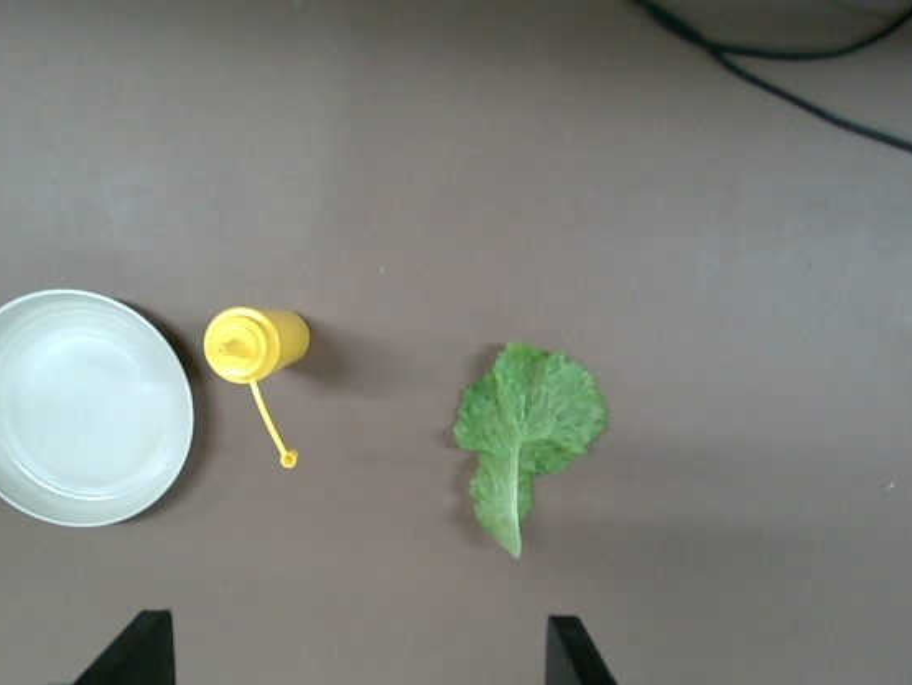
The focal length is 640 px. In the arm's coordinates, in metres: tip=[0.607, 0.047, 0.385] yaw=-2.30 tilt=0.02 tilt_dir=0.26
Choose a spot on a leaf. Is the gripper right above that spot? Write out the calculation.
Leaf: at (532, 415)
Going straight down, the gripper lands at: (397, 419)
Error right in the image: about 0.112 m
Error up in the image: about 0.005 m
Image right, in the arm's axes = (cos(yaw), sin(yaw)) = (cos(-2.30), sin(-2.30)) = (-0.666, -0.746)
Image up, in the arm's axes = (-sin(yaw), cos(yaw)) = (0.746, -0.666)
Move = error right * image right + error up * image up = 0.112 * (-0.666, -0.746) + 0.005 * (0.746, -0.666) = (-0.071, -0.087) m
Target = tip + move = (0.607, 0.047) + (-0.071, -0.087) = (0.536, -0.040) m
Distance to move = sqrt((-0.071)^2 + (-0.087)^2) = 0.112 m
Lined up (within 0.02 m)? 0.112 >= 0.02, so no
